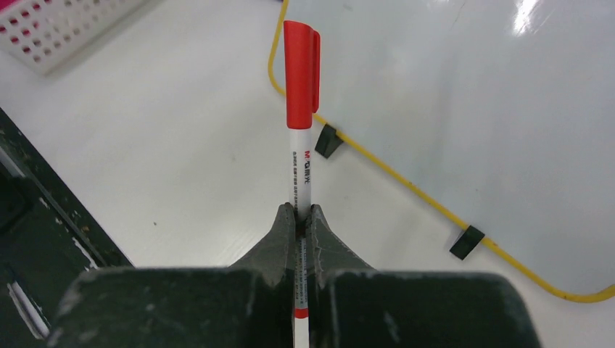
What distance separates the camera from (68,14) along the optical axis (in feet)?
1.288

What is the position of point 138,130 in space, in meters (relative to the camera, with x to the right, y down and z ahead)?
(-0.198, -0.052, 0.368)

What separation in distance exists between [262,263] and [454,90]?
0.212 meters

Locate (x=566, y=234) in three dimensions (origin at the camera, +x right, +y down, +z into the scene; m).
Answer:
(0.182, 0.041, 0.216)

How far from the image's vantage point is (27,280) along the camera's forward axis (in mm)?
302

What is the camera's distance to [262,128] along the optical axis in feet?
1.150

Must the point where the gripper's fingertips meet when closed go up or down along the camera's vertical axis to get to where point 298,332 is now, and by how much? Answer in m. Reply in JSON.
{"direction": "down", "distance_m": 0.028}

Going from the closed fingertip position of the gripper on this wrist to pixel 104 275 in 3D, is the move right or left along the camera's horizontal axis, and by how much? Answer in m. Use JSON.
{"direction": "left", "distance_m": 0.020}

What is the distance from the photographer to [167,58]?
409mm

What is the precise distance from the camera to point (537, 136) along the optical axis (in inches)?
8.21

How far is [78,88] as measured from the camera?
40.4 cm

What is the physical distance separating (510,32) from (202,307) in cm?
24.4

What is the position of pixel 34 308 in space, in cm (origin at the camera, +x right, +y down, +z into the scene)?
(-25.4, 12.5, 29.1)

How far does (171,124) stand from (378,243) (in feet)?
0.876

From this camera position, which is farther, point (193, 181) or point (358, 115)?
point (193, 181)

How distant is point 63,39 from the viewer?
0.404 m

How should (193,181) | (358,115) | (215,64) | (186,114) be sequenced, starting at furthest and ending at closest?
(215,64), (186,114), (193,181), (358,115)

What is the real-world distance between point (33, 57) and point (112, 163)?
7.38 inches

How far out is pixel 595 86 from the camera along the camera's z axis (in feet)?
0.600

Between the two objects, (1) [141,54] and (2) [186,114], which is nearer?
(2) [186,114]

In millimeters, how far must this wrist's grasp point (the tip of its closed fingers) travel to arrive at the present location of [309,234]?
44

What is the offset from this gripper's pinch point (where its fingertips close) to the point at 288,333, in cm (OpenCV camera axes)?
(-0.2, 1.4, -8.9)

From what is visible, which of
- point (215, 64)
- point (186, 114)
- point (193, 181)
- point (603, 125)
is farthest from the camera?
point (215, 64)

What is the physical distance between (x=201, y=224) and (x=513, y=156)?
275 mm

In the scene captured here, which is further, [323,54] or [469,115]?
[323,54]

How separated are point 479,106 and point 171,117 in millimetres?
319

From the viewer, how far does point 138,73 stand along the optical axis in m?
0.404
